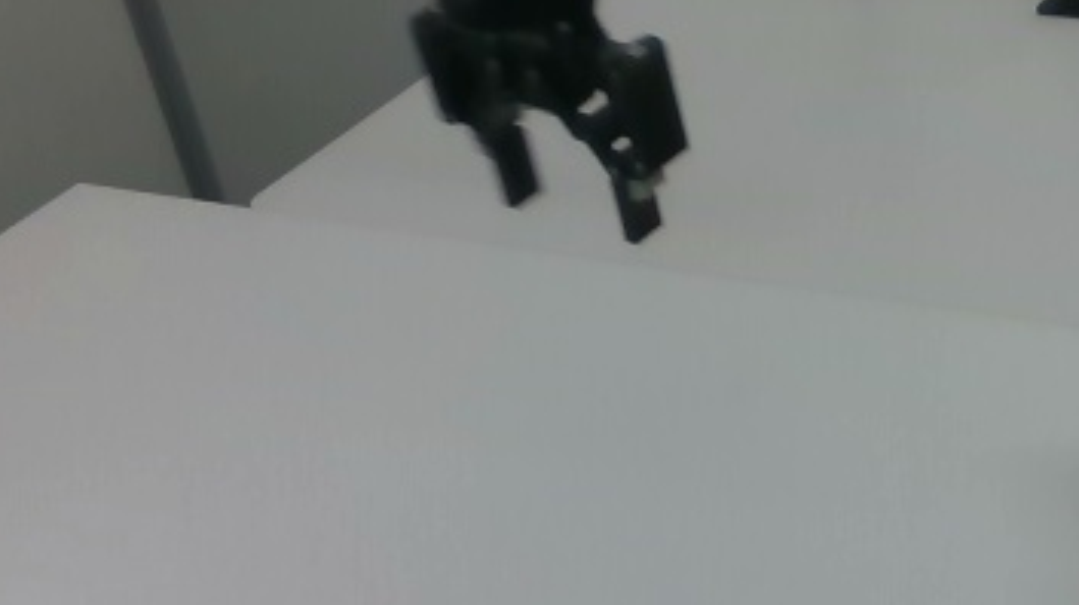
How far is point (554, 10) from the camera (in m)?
0.811
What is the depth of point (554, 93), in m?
0.840
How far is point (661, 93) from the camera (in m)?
0.831
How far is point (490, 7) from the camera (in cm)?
80.4
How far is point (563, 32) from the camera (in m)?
0.823
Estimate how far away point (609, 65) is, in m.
0.813
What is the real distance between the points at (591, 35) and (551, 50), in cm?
1.9
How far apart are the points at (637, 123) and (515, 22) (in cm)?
6.8
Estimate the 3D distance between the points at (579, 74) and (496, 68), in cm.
4.5
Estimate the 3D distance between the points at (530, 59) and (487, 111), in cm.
5.2
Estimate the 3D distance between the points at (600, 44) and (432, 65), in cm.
11.0
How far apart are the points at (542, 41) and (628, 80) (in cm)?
5.1
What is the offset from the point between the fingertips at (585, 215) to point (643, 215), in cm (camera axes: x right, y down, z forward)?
3.2, 0.4, -4.1
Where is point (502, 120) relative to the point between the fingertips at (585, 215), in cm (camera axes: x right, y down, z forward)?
-4.0, -4.6, -0.6
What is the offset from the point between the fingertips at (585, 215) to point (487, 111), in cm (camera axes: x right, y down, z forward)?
-4.2, -4.6, -3.3
